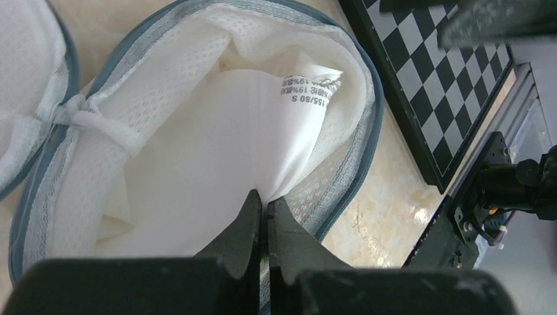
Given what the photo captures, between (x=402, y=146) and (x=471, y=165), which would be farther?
(x=471, y=165)

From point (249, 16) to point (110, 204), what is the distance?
112 mm

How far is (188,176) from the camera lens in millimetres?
160

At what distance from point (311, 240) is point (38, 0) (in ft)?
0.600

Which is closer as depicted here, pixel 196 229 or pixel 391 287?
pixel 391 287

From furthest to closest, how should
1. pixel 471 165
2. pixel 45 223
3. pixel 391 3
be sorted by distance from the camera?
1. pixel 471 165
2. pixel 391 3
3. pixel 45 223

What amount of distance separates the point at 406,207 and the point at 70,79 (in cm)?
35.8

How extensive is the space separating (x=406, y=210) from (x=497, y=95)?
12.48 inches

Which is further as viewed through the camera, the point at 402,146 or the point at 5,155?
the point at 402,146

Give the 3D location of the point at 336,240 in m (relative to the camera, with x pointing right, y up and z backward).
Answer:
(0.055, -0.080, -0.325)

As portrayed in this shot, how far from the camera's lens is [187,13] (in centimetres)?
16.0

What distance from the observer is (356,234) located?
1.128ft

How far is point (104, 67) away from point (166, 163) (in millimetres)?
55

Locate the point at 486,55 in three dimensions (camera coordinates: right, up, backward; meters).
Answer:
(0.302, 0.149, -0.498)

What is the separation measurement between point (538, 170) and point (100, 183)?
0.502 metres

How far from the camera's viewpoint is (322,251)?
85 mm

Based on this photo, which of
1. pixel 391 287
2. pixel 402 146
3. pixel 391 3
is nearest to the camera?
pixel 391 287

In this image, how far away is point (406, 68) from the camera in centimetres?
37.1

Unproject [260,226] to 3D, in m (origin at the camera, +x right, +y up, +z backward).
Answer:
(-0.006, -0.022, -0.108)

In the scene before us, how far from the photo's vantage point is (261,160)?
0.140 metres

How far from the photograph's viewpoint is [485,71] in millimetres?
491

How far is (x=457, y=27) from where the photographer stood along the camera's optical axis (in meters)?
0.179

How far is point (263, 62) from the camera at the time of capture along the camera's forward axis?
17.0 cm
